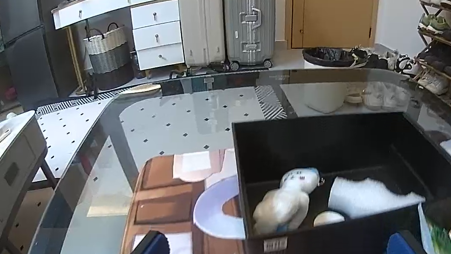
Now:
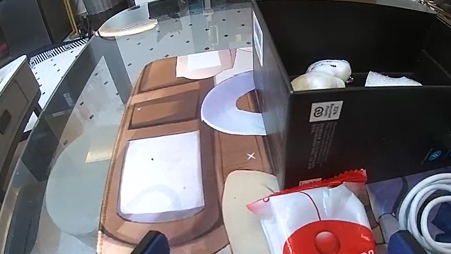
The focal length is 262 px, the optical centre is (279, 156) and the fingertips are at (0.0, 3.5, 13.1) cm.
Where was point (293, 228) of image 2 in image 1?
out of view
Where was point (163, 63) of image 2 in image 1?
[162, 161]
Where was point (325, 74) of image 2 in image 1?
[290, 193]
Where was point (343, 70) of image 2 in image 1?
[311, 181]
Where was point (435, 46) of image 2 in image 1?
[403, 141]
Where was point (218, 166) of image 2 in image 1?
out of view
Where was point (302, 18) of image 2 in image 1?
[274, 135]
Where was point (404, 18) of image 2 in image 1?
[371, 121]
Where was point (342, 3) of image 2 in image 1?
[310, 118]
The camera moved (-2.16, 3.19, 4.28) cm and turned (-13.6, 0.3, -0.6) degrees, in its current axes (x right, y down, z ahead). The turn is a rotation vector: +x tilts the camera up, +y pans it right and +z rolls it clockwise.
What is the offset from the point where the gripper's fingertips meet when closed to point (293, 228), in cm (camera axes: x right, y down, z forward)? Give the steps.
Same point in image 1: out of view, so can't triangulate
Estimated depth ≈ 11.4 cm
Right of the camera = (x − centre x) × depth / focal length = (293 − 279) × 11.4 / 262 = 0.6 cm
Down from the camera = (y − centre y) × depth / focal length = (228 − 156) × 11.4 / 262 = 3.1 cm
From the fingertips = (right, down, depth) − fingertips = (0.6, 3.1, 11.4) − (0.0, 3.5, 13.1) = (0.6, -0.4, -1.7) cm
Between the fingers? yes
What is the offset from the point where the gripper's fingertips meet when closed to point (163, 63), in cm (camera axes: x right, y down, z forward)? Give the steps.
Same point in image 1: (162, 161)
Lens distortion: too large to triangulate
Estimated depth ≈ 24.2 cm
Right of the camera ≈ -12.1 cm
Down from the camera ≈ -9.7 cm
From the fingertips = (right, down, depth) − fingertips = (-12.1, -9.7, 24.2) − (0.0, 3.5, 13.1) = (-12.1, -13.2, 11.1) cm
Between the fingers? no
